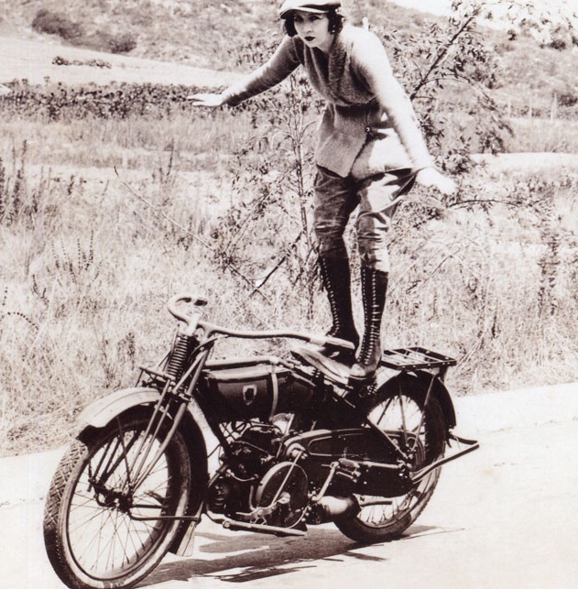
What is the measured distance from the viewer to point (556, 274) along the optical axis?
9300 millimetres

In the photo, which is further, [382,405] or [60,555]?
[382,405]

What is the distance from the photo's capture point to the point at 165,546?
454cm

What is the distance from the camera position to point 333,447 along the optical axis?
4964 millimetres

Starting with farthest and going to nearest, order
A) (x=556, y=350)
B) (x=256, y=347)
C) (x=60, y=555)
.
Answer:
(x=556, y=350)
(x=256, y=347)
(x=60, y=555)

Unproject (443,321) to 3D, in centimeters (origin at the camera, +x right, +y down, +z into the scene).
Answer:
(111, 20, 831)

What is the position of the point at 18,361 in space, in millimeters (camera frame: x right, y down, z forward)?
(-1523, 377, 6509)

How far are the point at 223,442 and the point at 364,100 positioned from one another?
5.45ft

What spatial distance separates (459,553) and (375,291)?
1.21m

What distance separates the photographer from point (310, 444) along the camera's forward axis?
4.83 metres

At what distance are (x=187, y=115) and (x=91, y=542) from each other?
5158 mm

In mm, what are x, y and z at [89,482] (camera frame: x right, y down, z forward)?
(-732, 688, 4237)

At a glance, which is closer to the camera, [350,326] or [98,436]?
[98,436]

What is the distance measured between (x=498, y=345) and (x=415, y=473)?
3269 mm

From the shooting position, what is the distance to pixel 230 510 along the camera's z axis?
4587 millimetres

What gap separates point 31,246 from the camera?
757cm

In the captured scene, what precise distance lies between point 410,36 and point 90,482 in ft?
15.1

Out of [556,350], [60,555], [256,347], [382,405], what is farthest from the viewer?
[556,350]

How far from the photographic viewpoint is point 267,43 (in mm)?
7607

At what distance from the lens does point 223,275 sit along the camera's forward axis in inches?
301

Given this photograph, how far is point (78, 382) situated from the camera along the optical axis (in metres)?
6.60

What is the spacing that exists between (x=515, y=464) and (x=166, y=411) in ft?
9.38

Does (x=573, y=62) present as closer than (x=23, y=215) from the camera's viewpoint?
No
